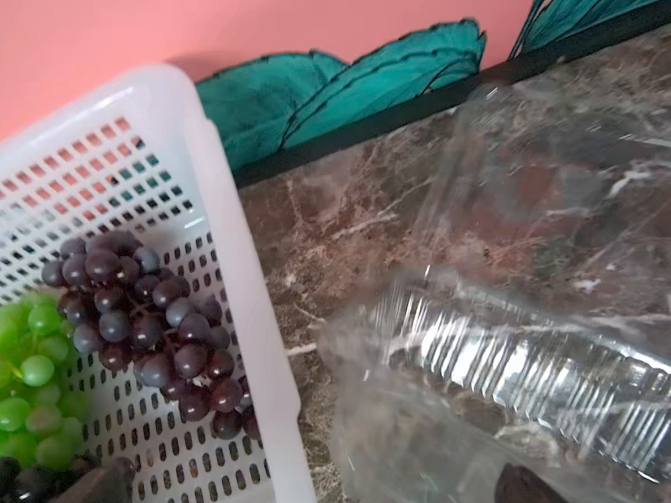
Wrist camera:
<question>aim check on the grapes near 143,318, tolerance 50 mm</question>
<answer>no</answer>
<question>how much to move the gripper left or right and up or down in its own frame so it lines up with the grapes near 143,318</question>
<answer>10.1 cm to the left / 4.2 cm down.</answer>
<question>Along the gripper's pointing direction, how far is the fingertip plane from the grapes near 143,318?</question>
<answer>Roughly 13.2 cm.</answer>
